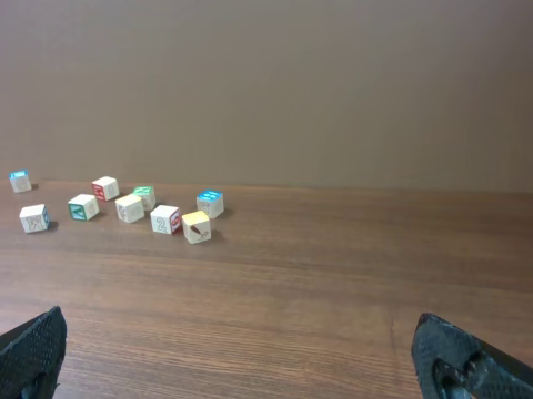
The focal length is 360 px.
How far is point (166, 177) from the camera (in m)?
0.669
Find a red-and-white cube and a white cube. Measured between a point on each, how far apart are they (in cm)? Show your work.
Red-and-white cube: at (106, 190), depth: about 60.7 cm
White cube: at (166, 215), depth: about 49.4 cm
Offset across the image: about 13.0 cm
Depth offset = 60.7 - 49.4 = 11.3 cm
Distance = sqrt(offset across the image^2 + depth offset^2) = sqrt(13.0^2 + 11.3^2) = 17.2 cm
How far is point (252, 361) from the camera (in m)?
0.305
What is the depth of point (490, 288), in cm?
37.1
